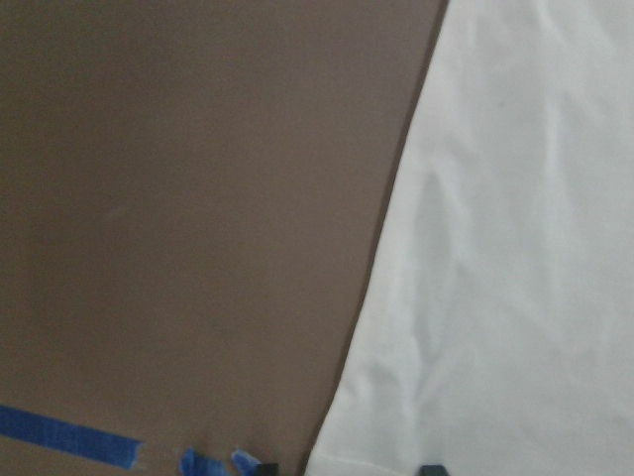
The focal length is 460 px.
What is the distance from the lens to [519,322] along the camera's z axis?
15.3 cm

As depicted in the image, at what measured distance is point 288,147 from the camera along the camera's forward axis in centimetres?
15.8

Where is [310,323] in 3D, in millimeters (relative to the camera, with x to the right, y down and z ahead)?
(-2, 28, 156)

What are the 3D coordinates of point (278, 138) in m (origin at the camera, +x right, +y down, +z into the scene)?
(-0.013, -0.035, 0.158)

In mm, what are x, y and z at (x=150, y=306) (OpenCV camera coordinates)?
(-58, 23, 158)

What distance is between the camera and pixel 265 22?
16.0cm

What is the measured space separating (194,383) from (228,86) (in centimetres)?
10.2

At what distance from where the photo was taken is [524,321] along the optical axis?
153 mm

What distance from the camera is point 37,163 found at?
0.162 m

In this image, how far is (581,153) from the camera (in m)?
0.153

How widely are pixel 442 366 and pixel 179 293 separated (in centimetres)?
9.2

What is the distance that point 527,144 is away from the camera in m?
0.154

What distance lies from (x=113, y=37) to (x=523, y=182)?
150mm

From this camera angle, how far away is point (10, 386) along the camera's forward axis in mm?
159

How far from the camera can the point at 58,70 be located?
0.163 meters

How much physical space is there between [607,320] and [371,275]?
79 millimetres

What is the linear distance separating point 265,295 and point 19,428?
0.098m

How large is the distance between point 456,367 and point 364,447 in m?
0.041
